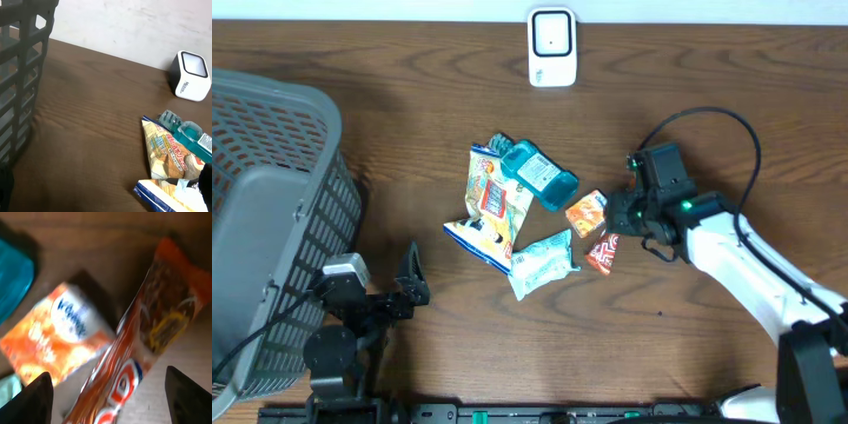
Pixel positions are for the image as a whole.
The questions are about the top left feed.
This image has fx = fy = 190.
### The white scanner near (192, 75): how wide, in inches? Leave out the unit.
4.8

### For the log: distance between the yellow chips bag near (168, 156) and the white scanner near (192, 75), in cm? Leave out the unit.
27.8

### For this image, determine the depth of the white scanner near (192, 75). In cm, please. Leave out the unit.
47.3

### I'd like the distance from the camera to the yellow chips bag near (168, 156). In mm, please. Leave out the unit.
274

